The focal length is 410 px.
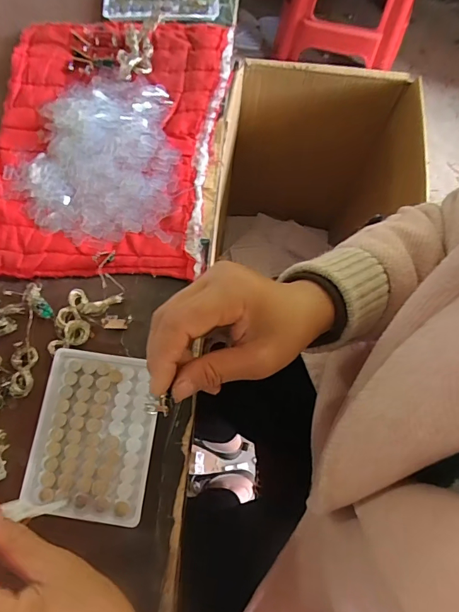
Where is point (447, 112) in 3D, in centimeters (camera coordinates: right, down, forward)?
(68.4, -60.5, 144.1)

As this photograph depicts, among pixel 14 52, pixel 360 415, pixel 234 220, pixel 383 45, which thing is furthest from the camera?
pixel 383 45

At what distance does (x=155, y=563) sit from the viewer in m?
0.29

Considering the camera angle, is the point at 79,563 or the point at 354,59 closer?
the point at 79,563

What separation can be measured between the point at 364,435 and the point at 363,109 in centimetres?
80.0

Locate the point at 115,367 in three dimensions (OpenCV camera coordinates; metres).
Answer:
(-0.098, 0.053, 0.338)

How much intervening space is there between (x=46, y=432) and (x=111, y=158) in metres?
0.27

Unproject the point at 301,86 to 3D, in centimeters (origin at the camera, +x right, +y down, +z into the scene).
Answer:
(13.0, -40.7, 83.0)

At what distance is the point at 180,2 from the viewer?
1.635ft

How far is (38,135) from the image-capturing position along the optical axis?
0.42 metres

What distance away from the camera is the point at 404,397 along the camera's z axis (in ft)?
0.77

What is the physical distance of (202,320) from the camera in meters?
0.23

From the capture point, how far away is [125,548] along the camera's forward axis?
11.36 inches

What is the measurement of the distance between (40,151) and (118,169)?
0.281 feet

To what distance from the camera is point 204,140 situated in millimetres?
434

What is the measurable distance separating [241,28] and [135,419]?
157.5 cm

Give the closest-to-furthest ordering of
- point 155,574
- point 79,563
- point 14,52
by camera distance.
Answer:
1. point 79,563
2. point 155,574
3. point 14,52

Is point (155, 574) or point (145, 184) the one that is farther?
point (145, 184)

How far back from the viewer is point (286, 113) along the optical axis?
0.91m

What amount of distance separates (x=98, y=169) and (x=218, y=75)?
0.17 metres

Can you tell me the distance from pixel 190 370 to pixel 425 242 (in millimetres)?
225

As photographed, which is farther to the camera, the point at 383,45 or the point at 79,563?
the point at 383,45

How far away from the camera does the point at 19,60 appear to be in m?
0.44
